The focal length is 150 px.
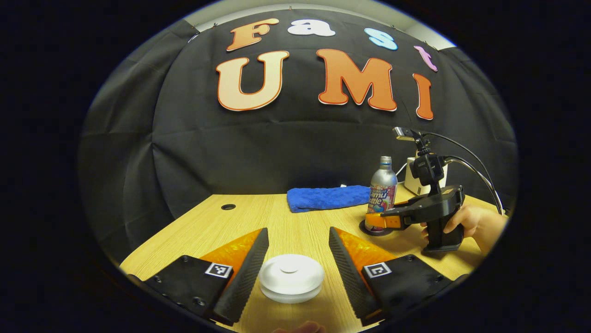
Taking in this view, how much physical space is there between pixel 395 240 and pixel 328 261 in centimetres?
16.4

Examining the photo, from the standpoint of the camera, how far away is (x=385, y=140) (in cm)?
54.1

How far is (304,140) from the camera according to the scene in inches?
22.19

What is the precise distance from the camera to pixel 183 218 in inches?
14.73

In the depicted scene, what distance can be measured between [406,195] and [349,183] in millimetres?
264

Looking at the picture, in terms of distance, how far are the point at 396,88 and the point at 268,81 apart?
1.790 feet

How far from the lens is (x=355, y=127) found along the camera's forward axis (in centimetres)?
53.5

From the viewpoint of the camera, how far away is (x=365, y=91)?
0.457 metres

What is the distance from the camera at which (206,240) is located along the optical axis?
0.930 ft

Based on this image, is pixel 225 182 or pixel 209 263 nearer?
pixel 209 263

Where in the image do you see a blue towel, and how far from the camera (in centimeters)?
(328, 197), 50.2 centimeters

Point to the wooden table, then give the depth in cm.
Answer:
(295, 217), 42.6 cm

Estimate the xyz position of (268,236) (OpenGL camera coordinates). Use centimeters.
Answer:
(-6.7, -18.5, -33.1)

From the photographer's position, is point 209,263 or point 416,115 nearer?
point 209,263

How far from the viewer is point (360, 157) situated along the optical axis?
581mm

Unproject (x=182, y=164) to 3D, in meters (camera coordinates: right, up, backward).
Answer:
(-0.511, 0.028, -0.525)

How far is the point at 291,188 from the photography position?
63.3cm

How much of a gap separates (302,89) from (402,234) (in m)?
0.623

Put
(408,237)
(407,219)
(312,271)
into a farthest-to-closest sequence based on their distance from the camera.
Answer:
(408,237)
(407,219)
(312,271)

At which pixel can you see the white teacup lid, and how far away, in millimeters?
(290, 277), 131 millimeters
